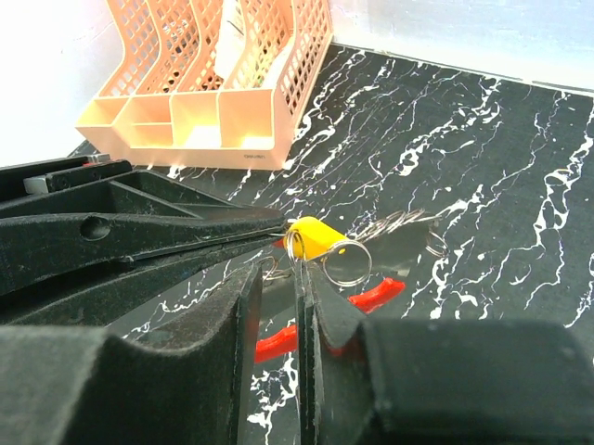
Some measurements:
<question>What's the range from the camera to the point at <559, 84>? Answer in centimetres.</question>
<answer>about 45.3 cm</answer>
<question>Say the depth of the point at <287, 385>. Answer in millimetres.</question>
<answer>about 350 mm</answer>
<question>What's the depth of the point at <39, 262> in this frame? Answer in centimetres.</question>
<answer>about 11.4 cm</answer>
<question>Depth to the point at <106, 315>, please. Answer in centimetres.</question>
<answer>about 13.5 cm</answer>
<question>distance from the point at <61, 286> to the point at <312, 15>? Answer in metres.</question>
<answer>about 0.560 m</answer>
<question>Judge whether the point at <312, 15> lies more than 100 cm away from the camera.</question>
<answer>no</answer>
